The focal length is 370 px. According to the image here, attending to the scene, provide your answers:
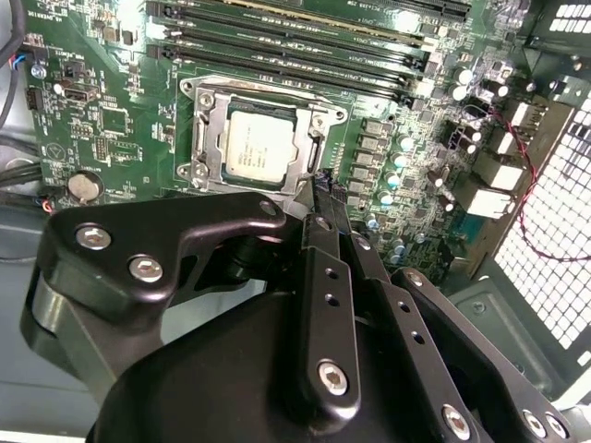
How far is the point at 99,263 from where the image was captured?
6.8cm

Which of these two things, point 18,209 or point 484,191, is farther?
point 18,209

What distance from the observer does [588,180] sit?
0.178 meters

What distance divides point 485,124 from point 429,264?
0.113 m

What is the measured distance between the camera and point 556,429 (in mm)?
78

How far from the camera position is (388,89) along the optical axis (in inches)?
8.57

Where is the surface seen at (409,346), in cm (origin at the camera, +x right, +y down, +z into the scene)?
(2.5, 2.8, 8.0)

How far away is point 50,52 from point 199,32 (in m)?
0.090

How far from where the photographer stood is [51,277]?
69mm

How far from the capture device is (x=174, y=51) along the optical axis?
8.02 inches

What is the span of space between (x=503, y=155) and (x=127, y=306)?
0.763 feet

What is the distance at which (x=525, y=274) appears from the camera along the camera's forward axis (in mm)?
208

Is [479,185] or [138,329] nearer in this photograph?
[138,329]

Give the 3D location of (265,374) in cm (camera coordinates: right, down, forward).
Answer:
(-0.5, 2.9, 6.7)

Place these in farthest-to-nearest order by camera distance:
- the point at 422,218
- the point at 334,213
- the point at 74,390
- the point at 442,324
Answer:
the point at 74,390, the point at 422,218, the point at 334,213, the point at 442,324

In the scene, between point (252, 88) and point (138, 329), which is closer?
point (138, 329)

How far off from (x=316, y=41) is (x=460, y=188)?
134mm

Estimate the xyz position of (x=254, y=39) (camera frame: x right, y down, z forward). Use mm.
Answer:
(-22, -101, 203)

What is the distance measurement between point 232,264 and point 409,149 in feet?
0.540

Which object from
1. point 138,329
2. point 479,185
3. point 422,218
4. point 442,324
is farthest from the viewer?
point 422,218

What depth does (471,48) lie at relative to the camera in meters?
0.209

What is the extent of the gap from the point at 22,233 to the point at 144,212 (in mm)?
236

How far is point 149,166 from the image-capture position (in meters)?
0.246
